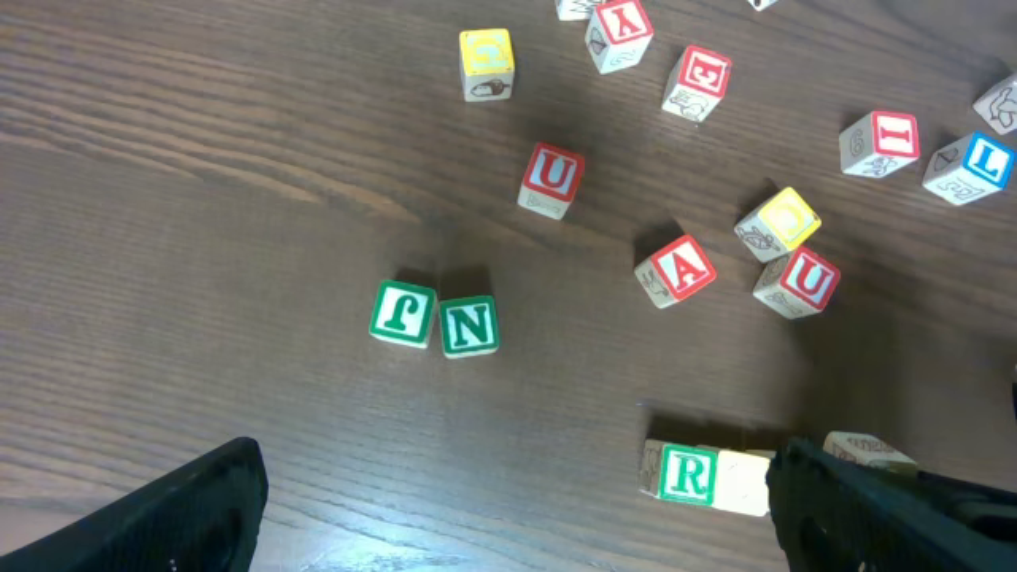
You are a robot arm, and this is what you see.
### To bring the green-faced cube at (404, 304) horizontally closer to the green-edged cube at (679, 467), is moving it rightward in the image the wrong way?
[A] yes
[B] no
[B]

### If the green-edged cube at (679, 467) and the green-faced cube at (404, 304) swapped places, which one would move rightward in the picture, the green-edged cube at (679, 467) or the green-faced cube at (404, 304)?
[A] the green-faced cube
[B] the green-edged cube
[A]

